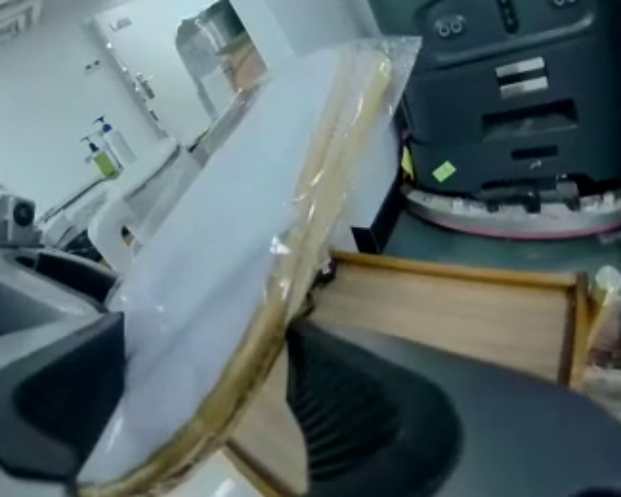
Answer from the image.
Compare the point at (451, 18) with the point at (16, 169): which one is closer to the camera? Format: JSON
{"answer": "point at (451, 18)"}
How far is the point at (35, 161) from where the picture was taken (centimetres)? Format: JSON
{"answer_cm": 160.4}
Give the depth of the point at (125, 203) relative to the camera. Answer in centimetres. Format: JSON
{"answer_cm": 28.3}
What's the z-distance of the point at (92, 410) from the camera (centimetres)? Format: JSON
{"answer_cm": 6.6}
